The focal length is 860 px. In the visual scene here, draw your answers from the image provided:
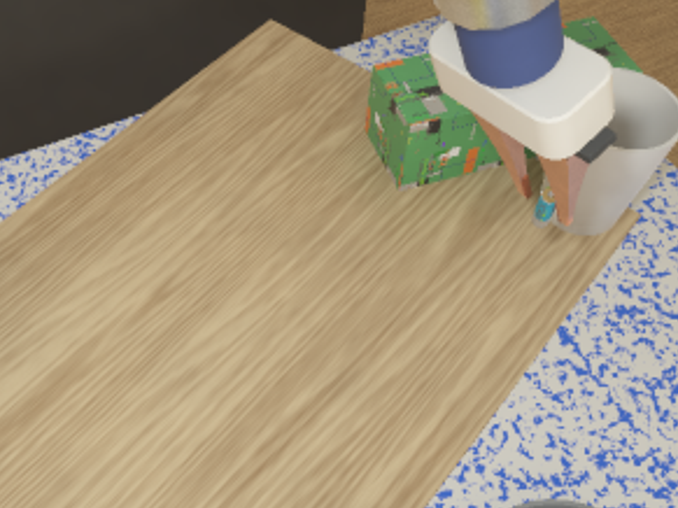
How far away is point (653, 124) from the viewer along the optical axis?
2.065 feet

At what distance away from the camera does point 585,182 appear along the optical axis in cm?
61.1

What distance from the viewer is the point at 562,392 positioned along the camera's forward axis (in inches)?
22.91

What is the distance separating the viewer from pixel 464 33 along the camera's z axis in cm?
37.4

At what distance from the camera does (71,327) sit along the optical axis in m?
0.583

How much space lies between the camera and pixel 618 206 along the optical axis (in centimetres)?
63.2

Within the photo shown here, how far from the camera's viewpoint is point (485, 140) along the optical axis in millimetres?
668

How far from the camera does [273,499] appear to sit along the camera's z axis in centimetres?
52.0

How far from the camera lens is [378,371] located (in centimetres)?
57.9
